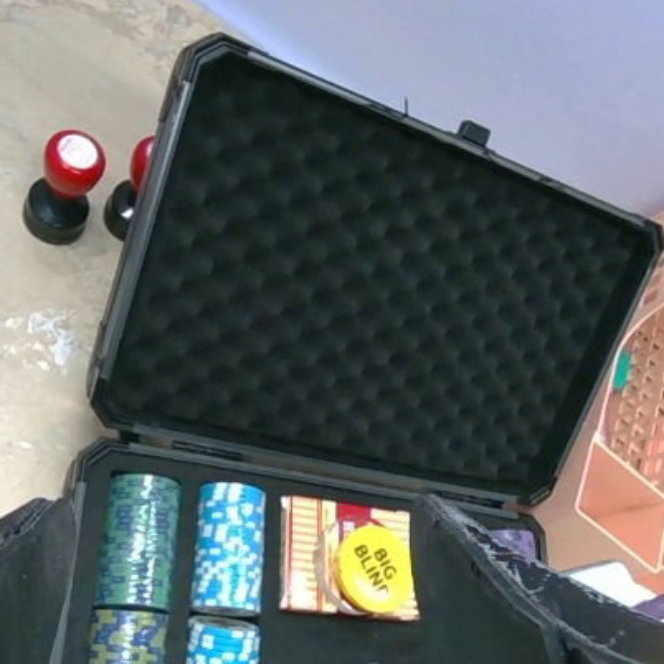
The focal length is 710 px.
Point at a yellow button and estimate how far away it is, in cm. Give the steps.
Pixel: (370, 564)
Endpoints: (368, 525), (378, 614)
Span in pixels = √((378 − 368)² + (614 − 525)²) = 90 px
Real span ≈ 5.0 cm
Distance = focal length × real span ÷ span in pixels = 710 × 5.0 ÷ 90 = 39.4 cm
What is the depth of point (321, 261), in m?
0.416
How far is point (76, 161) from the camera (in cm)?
41.4
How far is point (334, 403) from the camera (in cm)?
45.0
